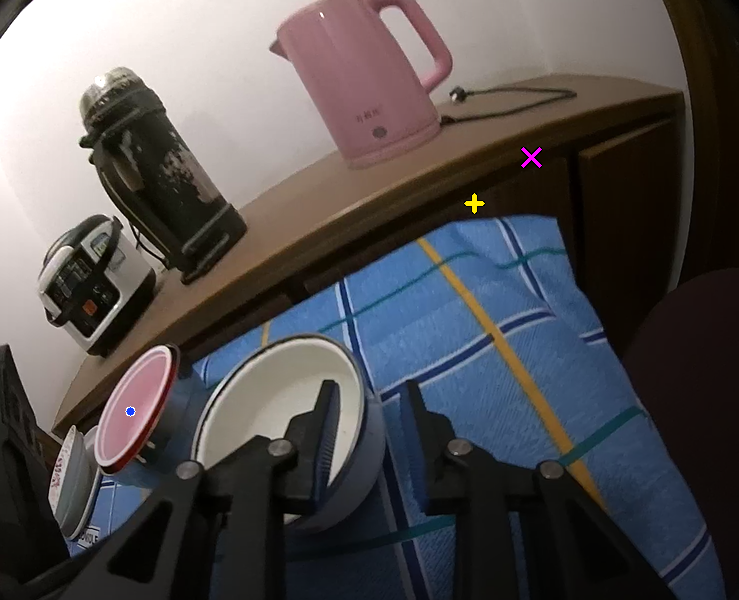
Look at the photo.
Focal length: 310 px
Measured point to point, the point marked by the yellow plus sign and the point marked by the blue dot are 390 millimetres apart.
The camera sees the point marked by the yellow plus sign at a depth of 286 millimetres.
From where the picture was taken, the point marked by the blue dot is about 206 millimetres away.
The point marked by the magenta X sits 267 millimetres from the camera.
